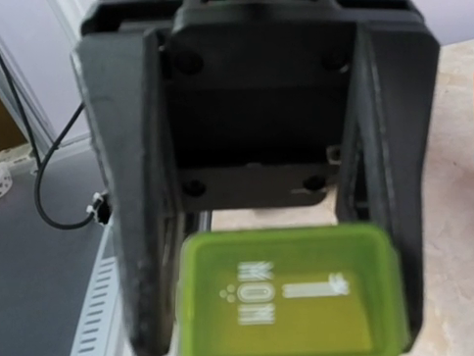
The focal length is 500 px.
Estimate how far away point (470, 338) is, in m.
0.341
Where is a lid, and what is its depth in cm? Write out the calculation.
Pixel: (294, 300)
Endpoints: (178, 309), (403, 296)
Apparent size = √((403 − 178)² + (309 − 296)²) = 225 px
True size ≈ 4.0 cm
Depth = focal length × true size / apparent size = 500 × 4.0 / 225 = 8.9 cm
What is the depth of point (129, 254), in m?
0.096
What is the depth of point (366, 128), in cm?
11.7
